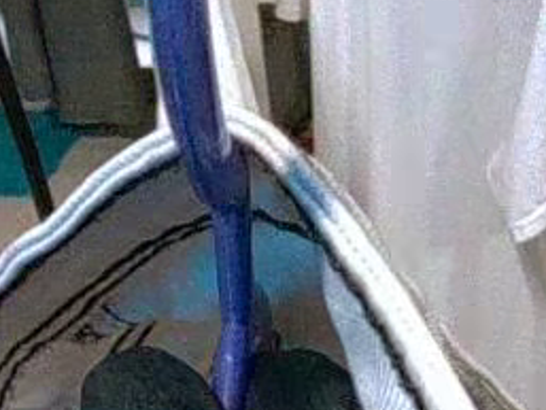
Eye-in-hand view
What's the spatial distance between the surface at 347,86 and the surface at 513,336 (cm)? Round it. Tell me briefly. 26 cm or so.
I need to know which of the surface at 81,264 and the surface at 347,86 is farther from the camera. Answer in a sentence. It would be the surface at 347,86.
Say which is more distant from the camera: the surface at 141,362 or the surface at 513,336. Answer in a sentence. The surface at 513,336 is deeper.
Between the surface at 251,147 and the surface at 500,315, how far is it (cm)? Round it. Tell me briefly. approx 69 cm
